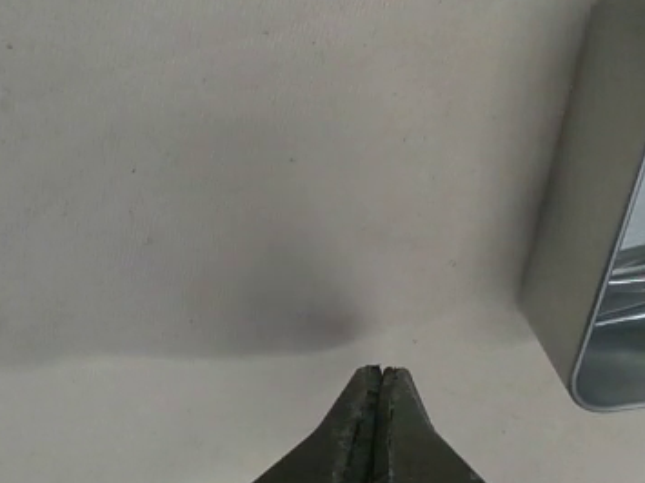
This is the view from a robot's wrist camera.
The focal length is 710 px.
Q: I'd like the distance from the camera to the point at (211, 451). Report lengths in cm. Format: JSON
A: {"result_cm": 17.8}
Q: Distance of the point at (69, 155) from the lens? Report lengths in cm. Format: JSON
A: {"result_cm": 13.1}
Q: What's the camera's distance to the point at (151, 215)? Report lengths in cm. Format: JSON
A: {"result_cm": 14.0}
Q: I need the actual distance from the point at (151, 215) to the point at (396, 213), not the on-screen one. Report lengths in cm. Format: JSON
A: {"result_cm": 4.8}
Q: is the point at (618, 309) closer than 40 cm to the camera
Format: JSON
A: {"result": true}
